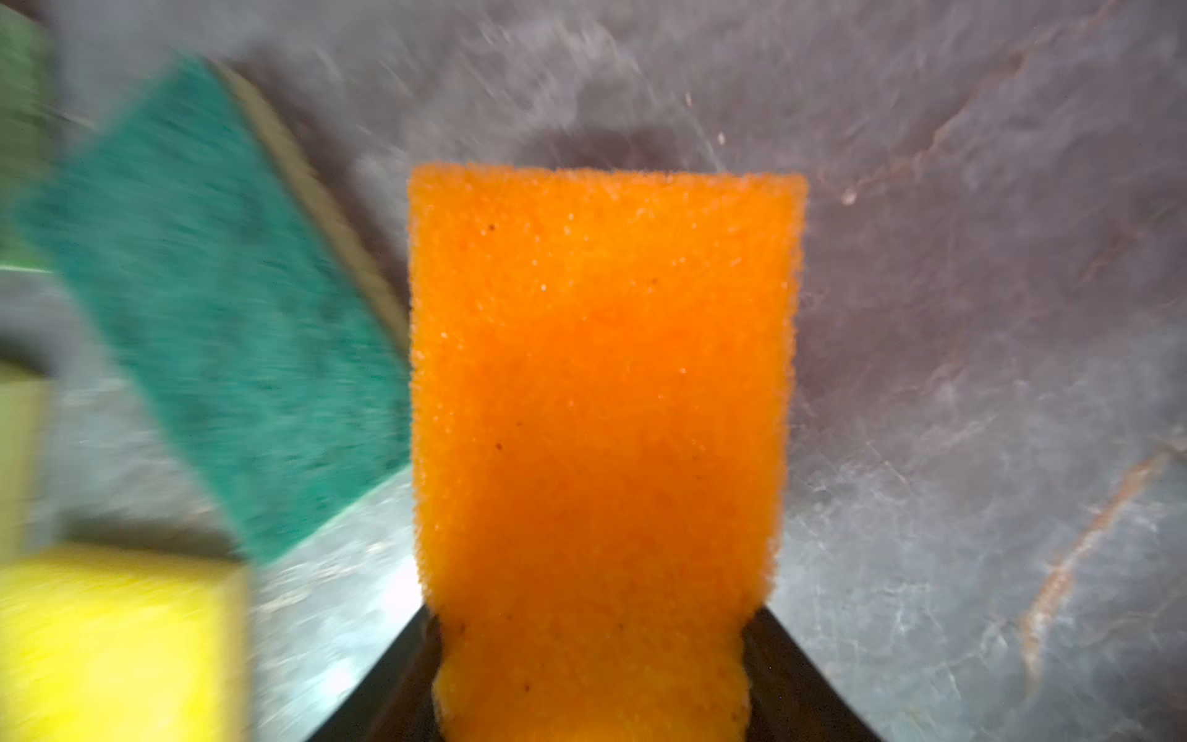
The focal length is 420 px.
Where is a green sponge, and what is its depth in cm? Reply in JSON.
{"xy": [204, 271], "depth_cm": 11.2}
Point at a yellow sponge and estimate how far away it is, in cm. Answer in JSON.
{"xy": [121, 627], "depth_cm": 12.3}
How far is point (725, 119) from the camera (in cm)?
12.2
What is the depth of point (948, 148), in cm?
12.1
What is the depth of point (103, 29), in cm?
12.6
